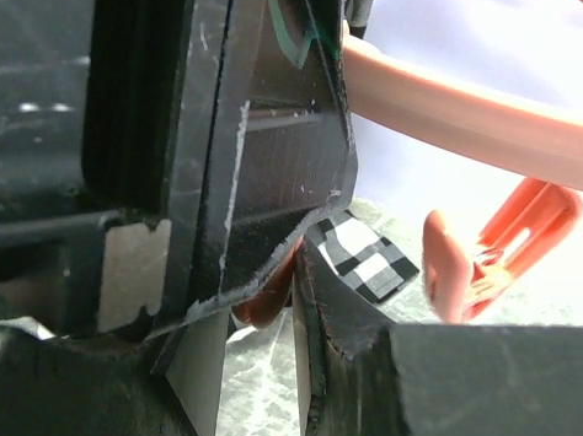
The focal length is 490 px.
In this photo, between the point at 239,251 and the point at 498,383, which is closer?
the point at 498,383

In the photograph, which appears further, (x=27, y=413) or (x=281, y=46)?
(x=281, y=46)

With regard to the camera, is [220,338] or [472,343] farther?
[220,338]

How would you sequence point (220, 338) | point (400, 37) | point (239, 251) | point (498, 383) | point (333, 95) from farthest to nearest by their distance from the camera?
point (400, 37) > point (220, 338) > point (333, 95) > point (239, 251) > point (498, 383)

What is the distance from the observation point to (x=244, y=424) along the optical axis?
1.324ft

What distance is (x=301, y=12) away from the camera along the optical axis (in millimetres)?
80

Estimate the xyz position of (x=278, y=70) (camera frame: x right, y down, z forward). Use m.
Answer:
(-0.002, -0.024, 0.079)

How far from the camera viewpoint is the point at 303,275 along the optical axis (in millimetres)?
109

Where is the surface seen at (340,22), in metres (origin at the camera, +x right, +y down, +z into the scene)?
(0.009, -0.035, 0.085)

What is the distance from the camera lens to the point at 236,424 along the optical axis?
40.2 cm

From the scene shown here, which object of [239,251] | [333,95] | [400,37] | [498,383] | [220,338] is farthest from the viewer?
[400,37]

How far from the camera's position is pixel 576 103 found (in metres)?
0.436

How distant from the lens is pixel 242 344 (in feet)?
1.462

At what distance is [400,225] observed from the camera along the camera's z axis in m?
0.585

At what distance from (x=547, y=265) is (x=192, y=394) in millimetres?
557

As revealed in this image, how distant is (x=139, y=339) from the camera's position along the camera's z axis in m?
0.061

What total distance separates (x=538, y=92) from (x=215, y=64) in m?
0.465

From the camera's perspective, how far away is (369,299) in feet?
1.639

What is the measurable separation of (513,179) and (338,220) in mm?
189

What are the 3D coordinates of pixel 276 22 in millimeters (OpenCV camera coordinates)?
(-2, -31, 74)

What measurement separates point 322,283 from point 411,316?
0.430m

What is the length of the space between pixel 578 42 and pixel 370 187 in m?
0.262

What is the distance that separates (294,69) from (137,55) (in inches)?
1.52
